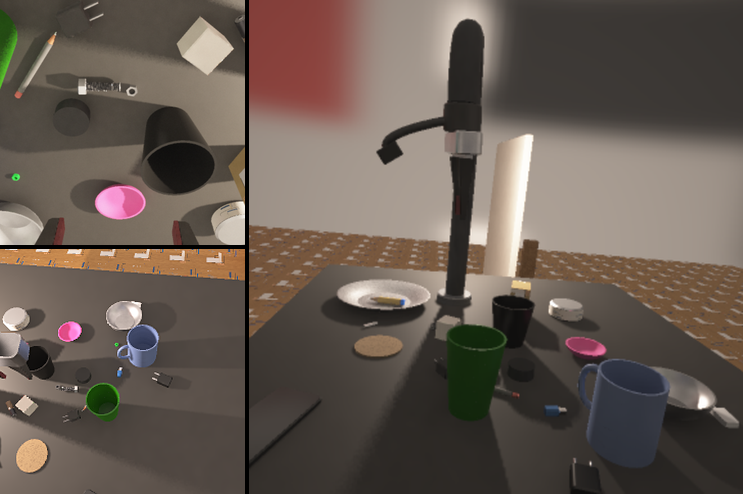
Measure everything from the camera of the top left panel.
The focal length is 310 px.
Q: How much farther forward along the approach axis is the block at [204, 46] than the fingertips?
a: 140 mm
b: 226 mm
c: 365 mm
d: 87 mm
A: b: 226 mm
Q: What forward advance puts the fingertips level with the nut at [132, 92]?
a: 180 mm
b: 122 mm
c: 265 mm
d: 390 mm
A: c: 265 mm
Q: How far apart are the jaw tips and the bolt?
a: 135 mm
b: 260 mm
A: b: 260 mm
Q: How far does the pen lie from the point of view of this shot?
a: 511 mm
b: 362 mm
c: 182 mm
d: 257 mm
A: b: 362 mm
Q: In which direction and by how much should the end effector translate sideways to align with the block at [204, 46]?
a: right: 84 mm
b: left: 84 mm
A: a: right: 84 mm
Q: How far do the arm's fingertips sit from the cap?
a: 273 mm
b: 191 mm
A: a: 273 mm
